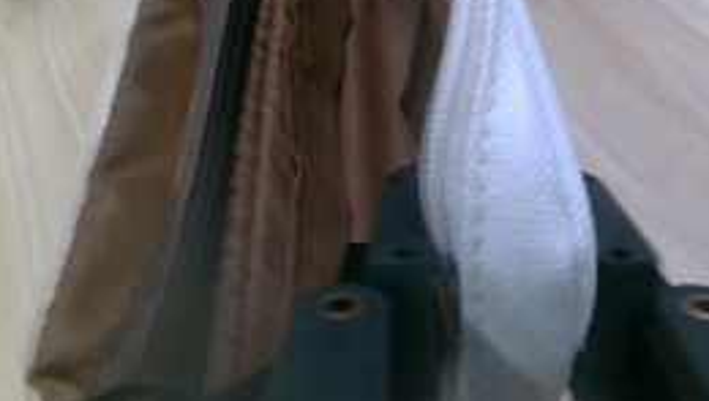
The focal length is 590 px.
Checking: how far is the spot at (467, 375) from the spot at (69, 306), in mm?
About 160 mm, straight-line.

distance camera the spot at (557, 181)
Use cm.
It's roughly 7.9 cm from the lens.

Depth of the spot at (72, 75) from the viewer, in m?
Roughly 0.271 m from the viewpoint.

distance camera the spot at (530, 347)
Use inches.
About 3.0 in.

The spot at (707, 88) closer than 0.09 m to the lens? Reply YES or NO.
NO

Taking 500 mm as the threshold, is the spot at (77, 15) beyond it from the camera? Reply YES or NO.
NO

